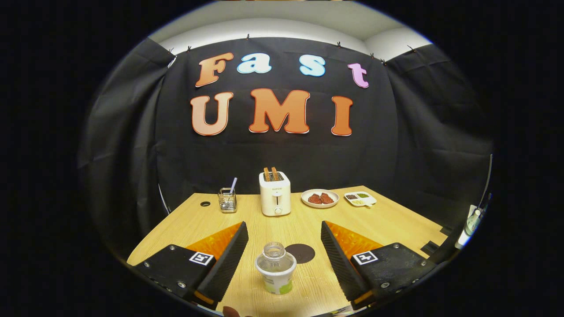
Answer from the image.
I'd like the distance from the camera to the bench located at (396,215).
A) 10.2 centimeters B) 88.7 centimeters C) 20.9 centimeters D) 43.1 centimeters

D

I'd like the distance from the camera to the surface at (377,125).
A) 87.9 centimeters B) 196.8 centimeters C) 131.5 centimeters D) 294.4 centimeters

A

I'd like the distance from the camera to the surface at (276,94).
A) 73.8 centimeters B) 145.8 centimeters C) 37.4 centimeters D) 288.1 centimeters

A

I'd like the distance from the camera to the surface at (291,90).
A) 107.6 centimeters B) 35.9 centimeters C) 51.8 centimeters D) 74.6 centimeters

D

I'd like the distance from the camera to the surface at (184,169).
A) 23.6 centimeters B) 42.0 centimeters C) 74.5 centimeters D) 132.4 centimeters

C

I'd like the distance from the camera to the surface at (284,169).
A) 36.4 centimeters B) 24.5 centimeters C) 80.5 centimeters D) 54.1 centimeters

C

